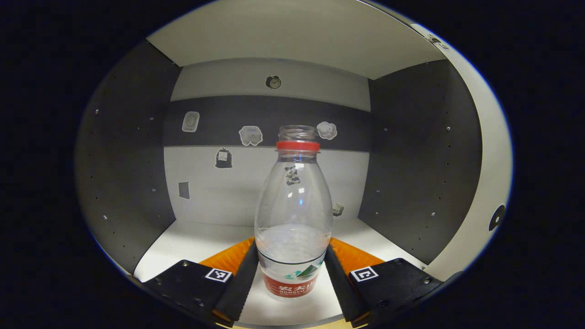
Distance of pixel (412,142) from the lens? Answer: By my estimate, pixel (412,142) is 21 centimetres from the camera.
Depth order question: does pixel (289,231) come after pixel (216,164) going away from the camera? Write 1 for yes and 0 for no. Answer: 0
Depth-wise, pixel (392,85) or pixel (336,208): which comes first? Answer: For pixel (392,85) versus pixel (336,208), closer to the camera is pixel (392,85).
Pixel (324,248): less than 15 centimetres from camera? Write 1 for yes and 0 for no. Answer: 1
How far from the camera would you say pixel (257,103) is? Answer: By my estimate, pixel (257,103) is 26 centimetres from the camera.
